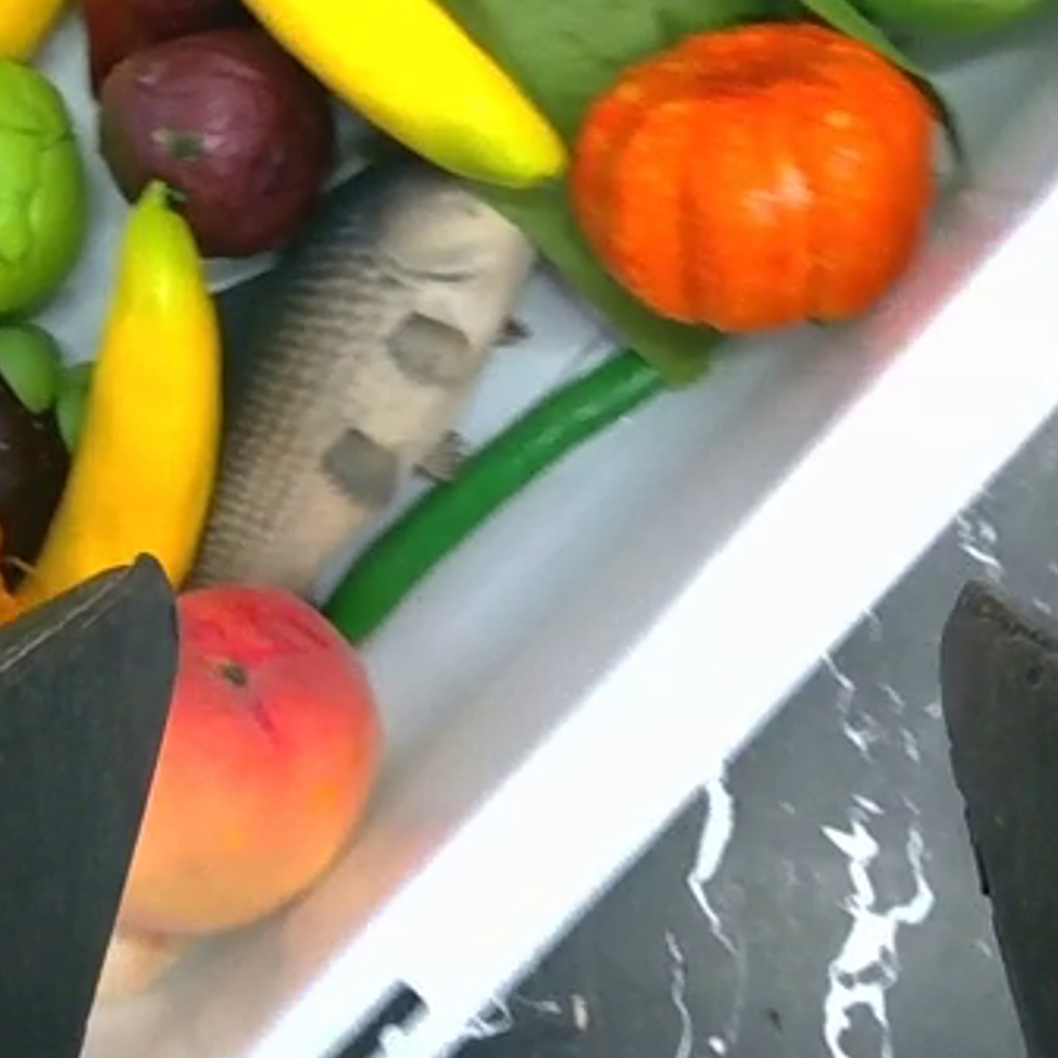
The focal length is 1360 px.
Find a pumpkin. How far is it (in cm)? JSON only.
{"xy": [755, 139], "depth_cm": 26.7}
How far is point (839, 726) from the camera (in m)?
0.358
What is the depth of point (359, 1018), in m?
0.215
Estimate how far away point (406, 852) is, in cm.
25.6
